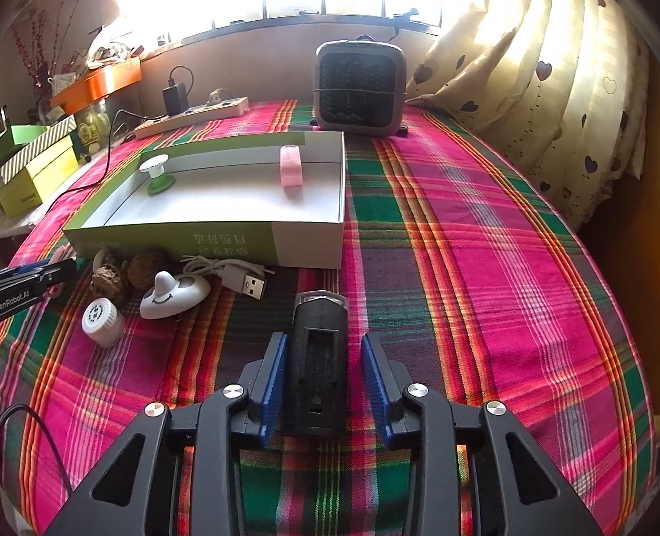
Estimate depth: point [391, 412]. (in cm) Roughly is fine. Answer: 7 centimeters
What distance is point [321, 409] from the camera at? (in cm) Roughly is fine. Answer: 9 centimeters
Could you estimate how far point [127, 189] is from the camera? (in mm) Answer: 224 millimeters
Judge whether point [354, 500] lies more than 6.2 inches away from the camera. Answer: no
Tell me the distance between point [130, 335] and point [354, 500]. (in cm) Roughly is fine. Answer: 15 centimeters
